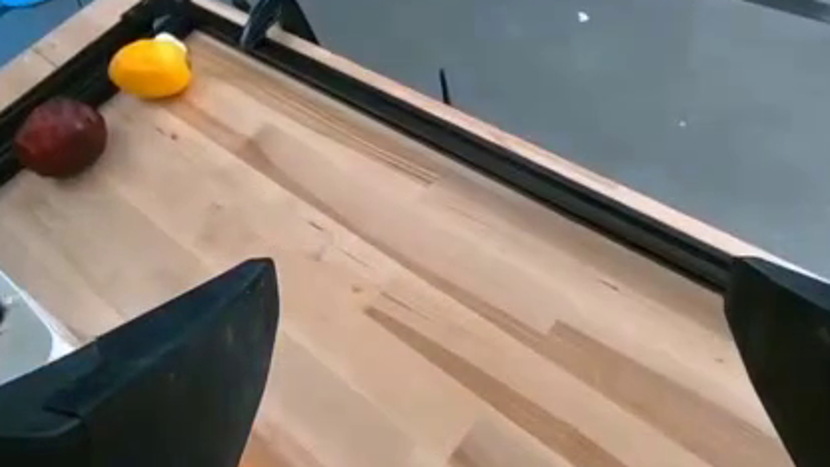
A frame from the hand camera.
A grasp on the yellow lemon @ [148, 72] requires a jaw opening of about 7 cm.
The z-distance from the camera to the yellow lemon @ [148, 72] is 62 cm.
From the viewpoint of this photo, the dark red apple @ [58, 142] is 58 cm away.
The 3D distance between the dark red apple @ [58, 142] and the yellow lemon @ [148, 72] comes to 10 cm.
